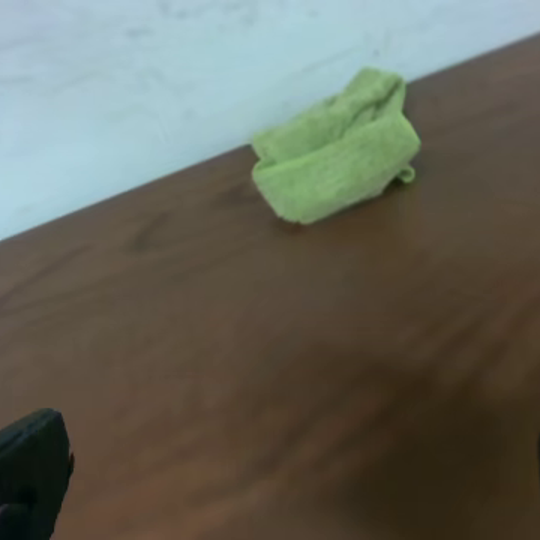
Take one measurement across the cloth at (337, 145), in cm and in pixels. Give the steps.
Physical size ≈ 12.3 cm
Edge pixels: (254, 181), (403, 118)
Size in the image = √((403 - 254)² + (181 - 118)²) = 162 px
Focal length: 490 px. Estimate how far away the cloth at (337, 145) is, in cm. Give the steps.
Depth = focal length × physical size / size in the image = 490 × 12.3 / 162 = 37.2 cm
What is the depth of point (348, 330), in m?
0.32
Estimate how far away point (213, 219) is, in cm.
43.1
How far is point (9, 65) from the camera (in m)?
0.41
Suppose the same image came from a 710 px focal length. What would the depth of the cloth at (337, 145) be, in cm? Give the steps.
Depth = focal length × physical size / size in the image = 710 × 12.3 / 162 = 53.9 cm
